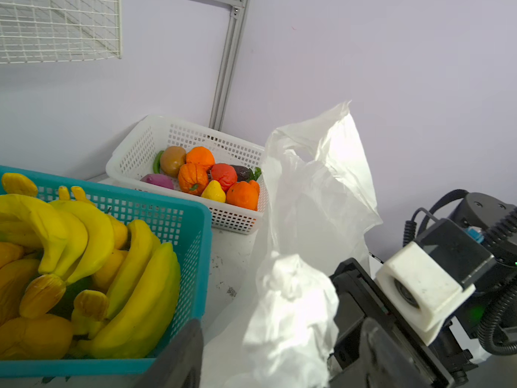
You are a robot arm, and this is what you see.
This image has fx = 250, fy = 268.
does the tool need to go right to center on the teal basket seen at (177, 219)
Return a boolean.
False
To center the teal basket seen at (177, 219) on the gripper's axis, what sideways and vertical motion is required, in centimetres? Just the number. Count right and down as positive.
-19.7, 17.1
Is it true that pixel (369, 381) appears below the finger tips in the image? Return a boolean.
True
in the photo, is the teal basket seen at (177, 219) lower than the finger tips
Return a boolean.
False
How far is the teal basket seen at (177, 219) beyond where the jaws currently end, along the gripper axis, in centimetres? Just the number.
34.5
